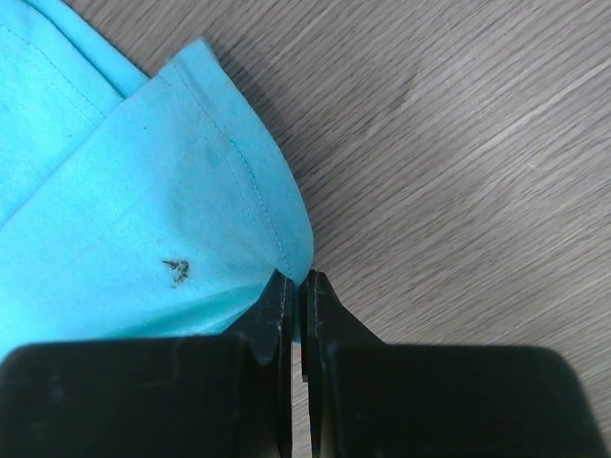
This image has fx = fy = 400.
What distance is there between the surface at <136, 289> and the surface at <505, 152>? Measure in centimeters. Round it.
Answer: Roughly 15 cm.
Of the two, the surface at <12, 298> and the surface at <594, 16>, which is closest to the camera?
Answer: The surface at <594, 16>.
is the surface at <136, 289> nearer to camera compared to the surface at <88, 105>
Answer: No.
